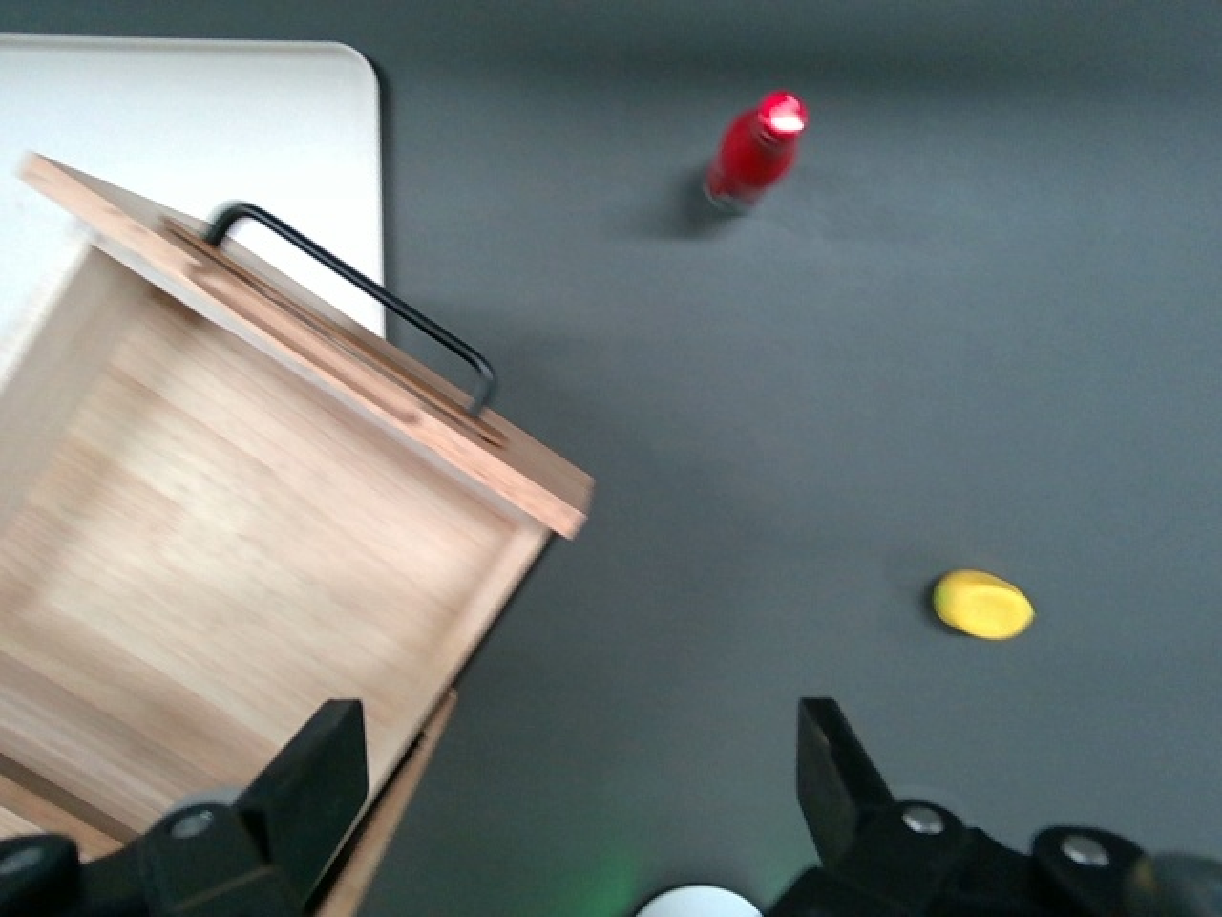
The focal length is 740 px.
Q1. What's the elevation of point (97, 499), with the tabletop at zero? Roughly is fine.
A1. Its height is 208 millimetres.

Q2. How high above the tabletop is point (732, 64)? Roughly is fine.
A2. It's 0 millimetres up.

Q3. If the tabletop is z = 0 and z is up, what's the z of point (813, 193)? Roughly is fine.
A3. It's 0 millimetres up.

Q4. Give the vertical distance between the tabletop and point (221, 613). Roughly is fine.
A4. Its height is 211 millimetres.

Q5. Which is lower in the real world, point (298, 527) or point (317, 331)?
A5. Point (298, 527) is lower.

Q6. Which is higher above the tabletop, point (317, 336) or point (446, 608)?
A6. Point (317, 336) is higher.

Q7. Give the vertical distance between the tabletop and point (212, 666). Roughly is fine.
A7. It's 213 millimetres up.

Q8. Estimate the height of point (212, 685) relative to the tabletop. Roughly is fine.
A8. It's 214 millimetres up.

